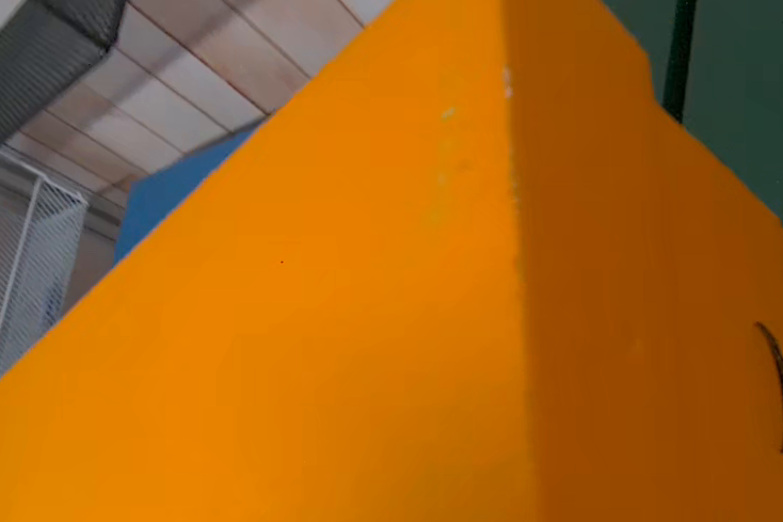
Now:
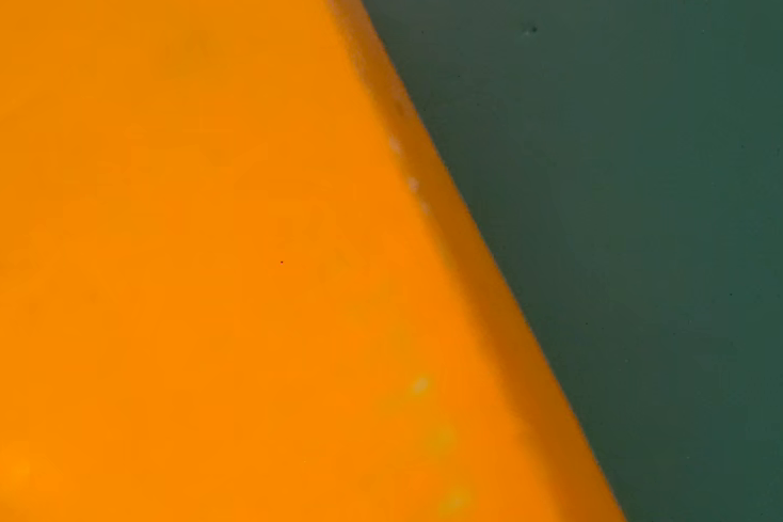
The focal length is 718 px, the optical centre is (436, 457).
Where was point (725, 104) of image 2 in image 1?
out of view
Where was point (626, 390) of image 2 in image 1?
out of view
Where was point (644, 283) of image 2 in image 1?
out of view
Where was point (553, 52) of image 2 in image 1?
out of view
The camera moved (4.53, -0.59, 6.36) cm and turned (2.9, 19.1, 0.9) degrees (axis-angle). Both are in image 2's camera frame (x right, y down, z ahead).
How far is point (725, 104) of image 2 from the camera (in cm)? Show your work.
In image 1: out of view, so can't triangulate
Depth: about 18.3 cm
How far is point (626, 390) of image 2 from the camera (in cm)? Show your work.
In image 1: out of view, so can't triangulate
Depth: about 17.5 cm
